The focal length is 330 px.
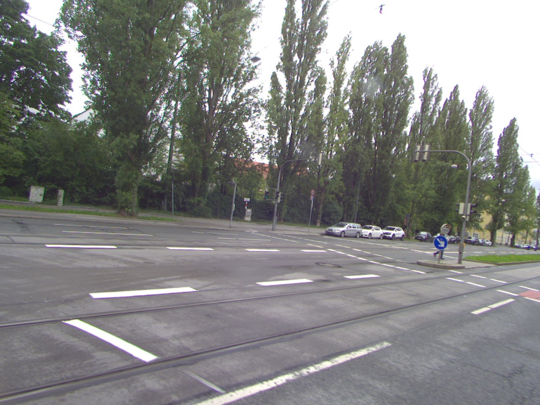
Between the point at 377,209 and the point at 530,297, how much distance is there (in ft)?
142

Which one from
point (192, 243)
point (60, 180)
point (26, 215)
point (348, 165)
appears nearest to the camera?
point (192, 243)

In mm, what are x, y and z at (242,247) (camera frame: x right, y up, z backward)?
(-996, -1620, -12383)

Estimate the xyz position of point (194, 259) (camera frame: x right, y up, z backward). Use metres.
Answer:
(-1.96, -1.44, -8.84)

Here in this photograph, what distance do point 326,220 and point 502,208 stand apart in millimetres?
54323

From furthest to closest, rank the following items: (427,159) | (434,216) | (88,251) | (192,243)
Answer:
1. (434,216)
2. (427,159)
3. (192,243)
4. (88,251)

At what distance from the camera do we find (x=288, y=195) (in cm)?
4439

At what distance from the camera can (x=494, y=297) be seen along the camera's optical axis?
8016mm

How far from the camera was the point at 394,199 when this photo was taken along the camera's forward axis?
52929mm

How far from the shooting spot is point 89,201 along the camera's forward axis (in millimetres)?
28030

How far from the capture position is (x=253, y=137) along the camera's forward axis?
38029mm

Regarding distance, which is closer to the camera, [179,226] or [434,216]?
[179,226]

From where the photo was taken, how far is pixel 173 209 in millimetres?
30405

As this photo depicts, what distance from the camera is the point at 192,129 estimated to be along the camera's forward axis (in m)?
31.4

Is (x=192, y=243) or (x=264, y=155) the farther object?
(x=264, y=155)

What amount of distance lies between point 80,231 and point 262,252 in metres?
6.50

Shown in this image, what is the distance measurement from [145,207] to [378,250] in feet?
66.9

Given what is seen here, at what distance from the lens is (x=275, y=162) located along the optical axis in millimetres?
39615

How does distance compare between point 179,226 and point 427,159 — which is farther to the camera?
point 179,226

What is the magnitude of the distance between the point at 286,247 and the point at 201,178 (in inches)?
745

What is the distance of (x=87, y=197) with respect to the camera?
2811cm

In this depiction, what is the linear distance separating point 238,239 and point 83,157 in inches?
635

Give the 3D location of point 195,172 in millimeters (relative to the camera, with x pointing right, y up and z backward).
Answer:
(-6815, 2614, -31258)
